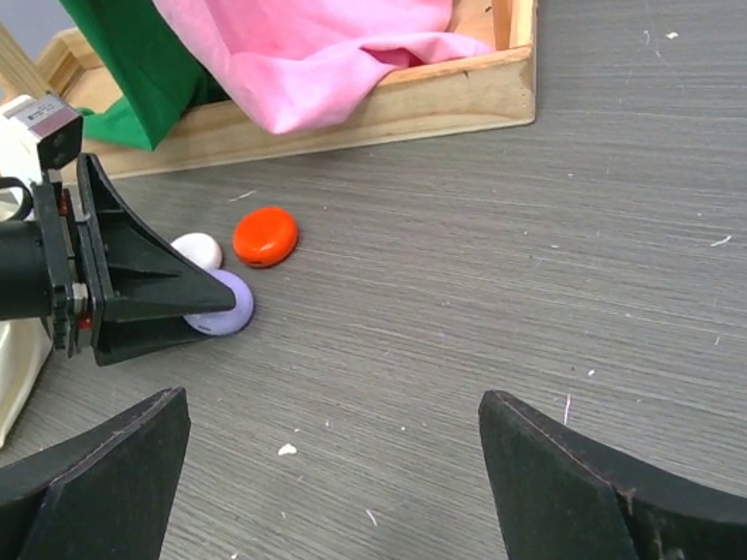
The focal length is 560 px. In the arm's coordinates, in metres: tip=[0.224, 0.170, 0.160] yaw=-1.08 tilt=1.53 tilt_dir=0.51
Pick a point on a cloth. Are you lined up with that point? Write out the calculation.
Cloth: at (289, 45)
Going straight down, the gripper lands at: (429, 555)
Error right in the picture ≈ -0.066 m
Error up in the picture ≈ 0.387 m
Picture right, in the arm's axes = (cos(yaw), sin(yaw)) = (cos(-1.08), sin(-1.08)) = (0.471, -0.882)
Picture up, in the arm's axes = (-sin(yaw), cos(yaw)) = (0.882, 0.471)
Move = error right × picture right + error up × picture up = -0.066 × (0.471, -0.882) + 0.387 × (0.882, 0.471) = (0.310, 0.240) m
Target = tip + move = (0.224, 0.170) + (0.310, 0.240) = (0.534, 0.410) m
Distance to move = √(0.310² + 0.240²) = 0.392 m
Lined up (within 0.02 m)? 0.392 ≥ 0.02, so no
